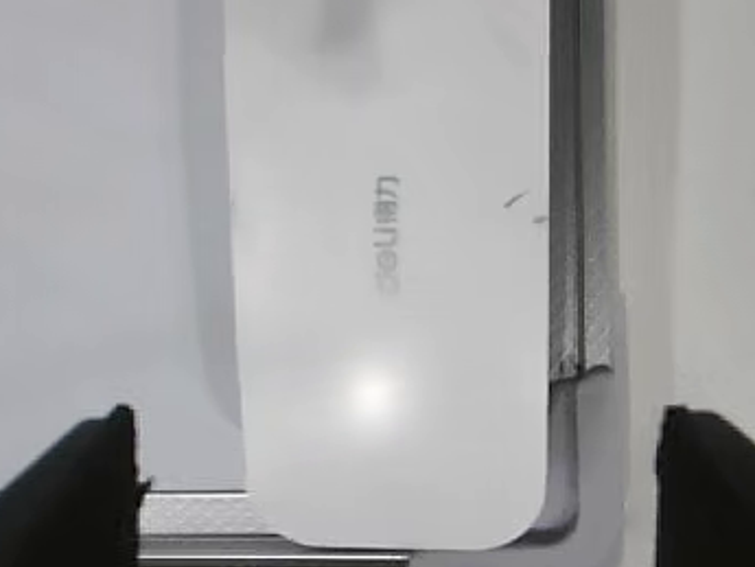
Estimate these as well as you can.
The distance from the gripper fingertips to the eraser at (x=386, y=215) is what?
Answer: About 3.7 in.
